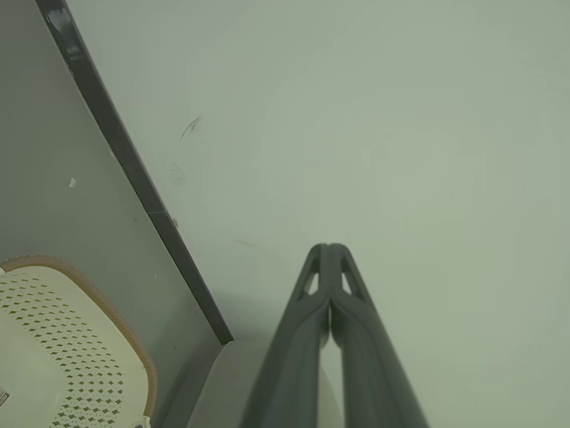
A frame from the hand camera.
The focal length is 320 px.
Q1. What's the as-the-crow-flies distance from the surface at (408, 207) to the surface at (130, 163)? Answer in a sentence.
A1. The estimated distance from the surface at (130, 163) to the surface at (408, 207) is 0.524m.

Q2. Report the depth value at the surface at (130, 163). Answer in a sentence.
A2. Along the camera's viewing axis, the surface at (130, 163) is 0.639m out.

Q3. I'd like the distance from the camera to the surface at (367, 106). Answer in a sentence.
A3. The surface at (367, 106) sits 0.476m from the camera.

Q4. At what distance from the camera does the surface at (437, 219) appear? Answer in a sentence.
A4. Seen from the camera, the surface at (437, 219) lies at a depth of 0.544m.

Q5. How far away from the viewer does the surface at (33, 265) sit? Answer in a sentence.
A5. The z-distance from the camera to the surface at (33, 265) is 0.340m.

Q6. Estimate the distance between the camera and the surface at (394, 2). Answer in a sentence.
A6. The surface at (394, 2) appears at a camera distance of 0.395m.

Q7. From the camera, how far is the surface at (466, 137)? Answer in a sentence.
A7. In camera coordinates, the surface at (466, 137) has a depth of 0.454m.

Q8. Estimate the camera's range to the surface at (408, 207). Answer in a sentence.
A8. Along the camera's viewing axis, the surface at (408, 207) is 0.548m out.

